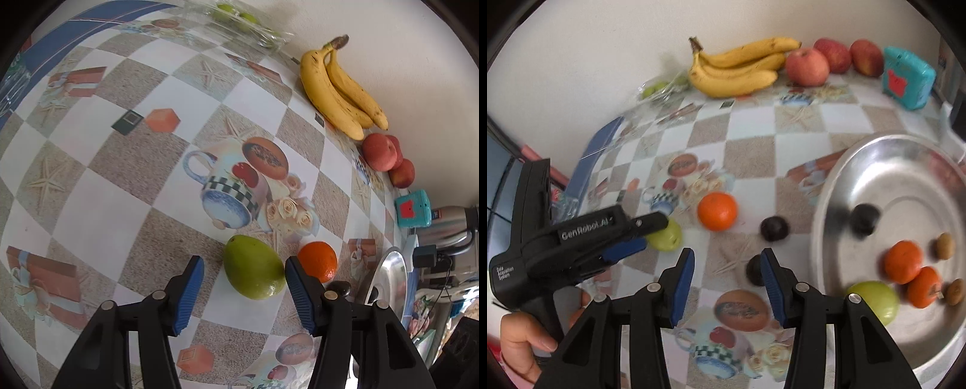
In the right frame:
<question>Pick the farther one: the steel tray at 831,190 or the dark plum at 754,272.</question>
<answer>dark plum</answer>
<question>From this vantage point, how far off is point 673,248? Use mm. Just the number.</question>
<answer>187</answer>
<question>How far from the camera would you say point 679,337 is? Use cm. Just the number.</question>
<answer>15.3</answer>
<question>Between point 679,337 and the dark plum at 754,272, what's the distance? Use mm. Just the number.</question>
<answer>109</answer>
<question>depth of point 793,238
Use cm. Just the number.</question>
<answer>15.8</answer>
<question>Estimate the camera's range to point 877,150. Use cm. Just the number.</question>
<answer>13.0</answer>
